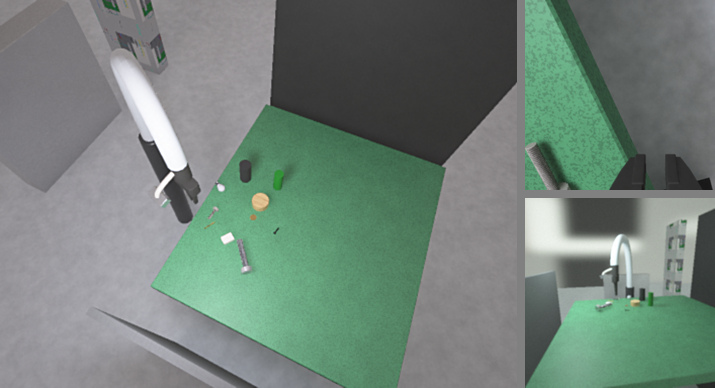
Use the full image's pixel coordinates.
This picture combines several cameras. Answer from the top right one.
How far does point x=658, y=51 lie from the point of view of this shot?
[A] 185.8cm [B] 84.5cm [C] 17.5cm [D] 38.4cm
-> [B] 84.5cm
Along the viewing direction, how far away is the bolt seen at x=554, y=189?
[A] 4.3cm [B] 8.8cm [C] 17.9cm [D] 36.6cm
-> [C] 17.9cm
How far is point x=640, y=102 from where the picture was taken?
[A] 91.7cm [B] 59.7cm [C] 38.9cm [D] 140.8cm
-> [A] 91.7cm
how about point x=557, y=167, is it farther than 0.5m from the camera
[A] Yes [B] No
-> [B] No
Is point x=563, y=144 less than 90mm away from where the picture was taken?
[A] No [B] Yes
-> [A] No
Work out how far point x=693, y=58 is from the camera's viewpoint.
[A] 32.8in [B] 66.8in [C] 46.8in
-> [A] 32.8in
